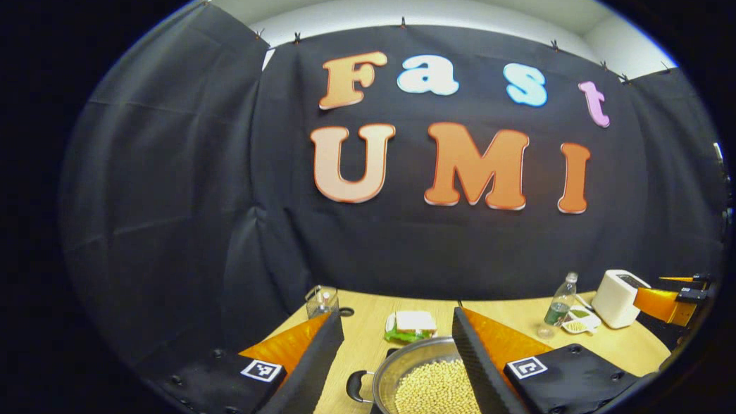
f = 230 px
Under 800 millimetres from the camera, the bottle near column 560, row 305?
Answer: Yep.
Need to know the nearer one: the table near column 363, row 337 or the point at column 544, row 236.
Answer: table near column 363, row 337
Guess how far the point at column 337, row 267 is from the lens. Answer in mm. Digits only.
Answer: 867
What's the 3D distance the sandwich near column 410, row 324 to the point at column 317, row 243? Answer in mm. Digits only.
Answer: 515
